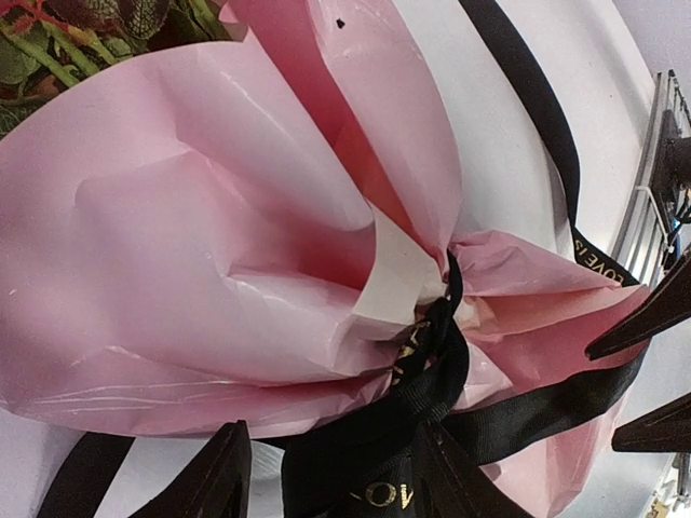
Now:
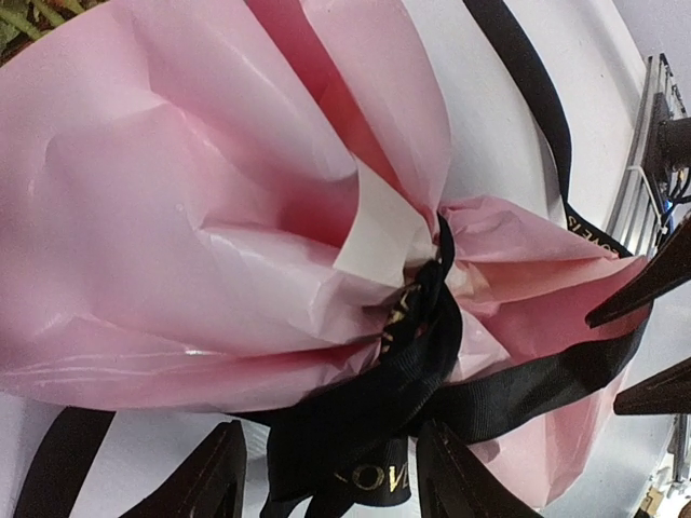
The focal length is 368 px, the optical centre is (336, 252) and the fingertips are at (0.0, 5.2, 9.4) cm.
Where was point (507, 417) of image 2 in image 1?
[510, 441]
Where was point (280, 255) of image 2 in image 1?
[301, 299]
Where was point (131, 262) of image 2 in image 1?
[159, 304]
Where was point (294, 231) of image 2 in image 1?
[314, 274]
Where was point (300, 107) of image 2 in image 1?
[321, 162]
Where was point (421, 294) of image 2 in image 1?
[430, 330]
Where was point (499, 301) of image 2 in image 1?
[504, 333]
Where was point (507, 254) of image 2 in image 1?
[513, 288]
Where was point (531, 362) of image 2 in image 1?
[534, 390]
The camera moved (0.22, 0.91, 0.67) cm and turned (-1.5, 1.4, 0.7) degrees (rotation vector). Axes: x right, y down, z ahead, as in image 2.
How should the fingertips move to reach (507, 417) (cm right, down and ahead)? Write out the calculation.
Match in image 1: (510, 441)
Lens distortion: too large to triangulate
Depth by eye ≈ 11.1 cm
Right of the camera ≈ 6.0 cm
Down from the camera ≈ 5.8 cm
Offset = (right, down, depth) - fingertips = (6.0, 5.8, 11.1) - (0.0, 5.2, 9.4) = (6.0, 0.6, 1.7) cm
Between the fingers? no
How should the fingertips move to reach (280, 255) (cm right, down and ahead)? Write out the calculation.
Match in image 1: (301, 299)
Lens distortion: small
With the camera's turn undone = (301, 299) rotated by (1.5, -1.4, -0.7) degrees = (293, 290)
Disparity in y = 290 - 255 = 35 px
Pixels from centre = 290 - 252 = 38 px
Depth = (focal length × move down - pixels from centre × move ahead) / disparity = (368 × 0.91 - 38 × 0.67) / 35 = (334.88 - 25.46) / 35 = 309.42 / 35 = 8.8 cm
Right of the camera = (x - centre x) × depth / focal length = (280 - 336) × 8.8 / 368 = -1.3 cm
Down from the camera = (y - centre y) × depth / focal length = (255 - 252) × 8.8 / 368 = 0.1 cm
Offset = (right, down, depth) - fingertips = (-1.3, 0.1, 8.8) - (0.0, 5.2, 9.4) = (-1.3, -5.1, -0.6) cm
Between the fingers? no
